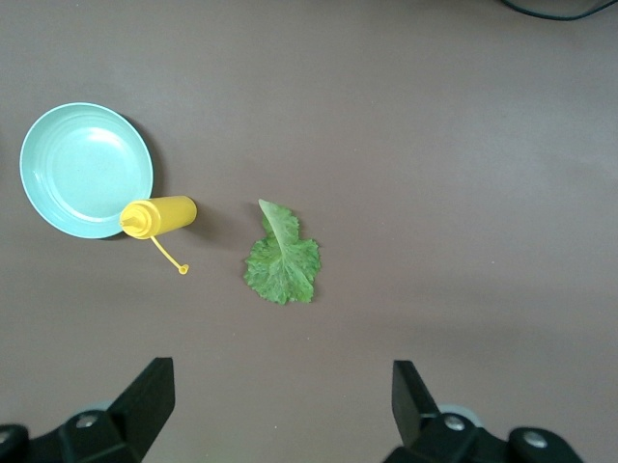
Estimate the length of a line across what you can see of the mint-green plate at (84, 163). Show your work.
Physical size: about 19.8 cm
Edge pixels: (42, 217), (126, 120)
Size in pixels = sqrt((126 - 42)^2 + (217 - 120)^2) = 128 px
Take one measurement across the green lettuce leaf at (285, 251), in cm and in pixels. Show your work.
Physical size: about 13.9 cm
Edge pixels: (274, 301), (293, 216)
Size in pixels = sqrt((293 - 274)^2 + (301 - 216)^2) = 87 px
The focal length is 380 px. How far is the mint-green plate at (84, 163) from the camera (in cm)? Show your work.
Distance = focal length * physical size / size in pixels = 380 * 19.8 / 128 = 58.8 cm
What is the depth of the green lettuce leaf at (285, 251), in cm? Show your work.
Distance = focal length * physical size / size in pixels = 380 * 13.9 / 87 = 60.7 cm
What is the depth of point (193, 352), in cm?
61.4
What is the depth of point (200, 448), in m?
0.64
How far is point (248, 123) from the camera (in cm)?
55.6
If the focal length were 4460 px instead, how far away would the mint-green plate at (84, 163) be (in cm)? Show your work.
Distance = focal length * physical size / size in pixels = 4460 * 19.8 / 128 = 689.9 cm
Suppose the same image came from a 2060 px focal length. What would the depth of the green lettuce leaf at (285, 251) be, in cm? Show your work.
Distance = focal length * physical size / size in pixels = 2060 * 13.9 / 87 = 329.1 cm
